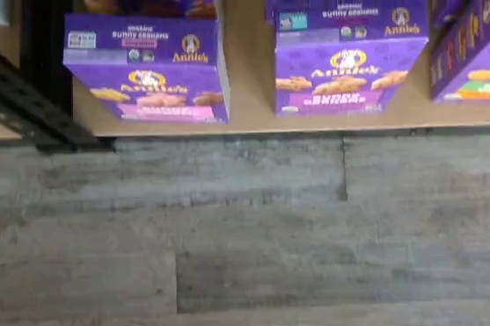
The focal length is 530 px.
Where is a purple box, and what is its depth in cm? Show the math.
Position in the image: (345, 61)
Edge pixels: (276, 59), (419, 54)
Size in pixels = sqrt((419 - 276)^2 + (59 - 54)^2) = 143 px
Actual size: about 13.7 cm
Distance = focal length * actual size / size in pixels = 530 * 13.7 / 143 = 50.8 cm
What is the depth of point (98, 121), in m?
0.675
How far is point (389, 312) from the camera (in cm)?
71.5
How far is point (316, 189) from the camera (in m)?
0.737
